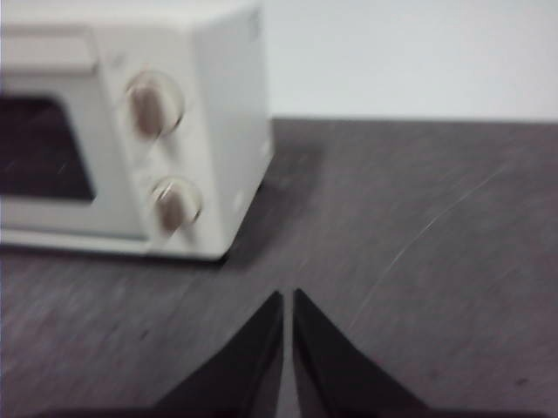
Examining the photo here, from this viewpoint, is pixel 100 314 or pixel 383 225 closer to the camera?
pixel 100 314

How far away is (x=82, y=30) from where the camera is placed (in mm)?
234

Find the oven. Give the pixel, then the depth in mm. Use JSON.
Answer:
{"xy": [132, 131], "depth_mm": 263}

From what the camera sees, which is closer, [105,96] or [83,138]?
[105,96]

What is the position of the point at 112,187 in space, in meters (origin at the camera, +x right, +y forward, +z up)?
(-0.129, 0.295, 0.015)

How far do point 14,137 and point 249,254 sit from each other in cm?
20.4

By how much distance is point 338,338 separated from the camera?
0.089 m

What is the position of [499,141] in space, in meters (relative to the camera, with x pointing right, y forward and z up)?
(0.319, 0.592, 0.100)

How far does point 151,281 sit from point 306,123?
434 mm

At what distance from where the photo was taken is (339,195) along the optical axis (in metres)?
0.456

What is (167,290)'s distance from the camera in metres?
0.321

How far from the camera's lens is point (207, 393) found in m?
0.070

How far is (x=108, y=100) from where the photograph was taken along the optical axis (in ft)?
0.842

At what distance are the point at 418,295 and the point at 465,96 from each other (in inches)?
18.72

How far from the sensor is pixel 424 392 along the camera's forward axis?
239 millimetres

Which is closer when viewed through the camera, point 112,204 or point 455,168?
point 112,204

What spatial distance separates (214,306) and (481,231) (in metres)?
0.267

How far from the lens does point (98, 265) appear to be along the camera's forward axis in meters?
0.351
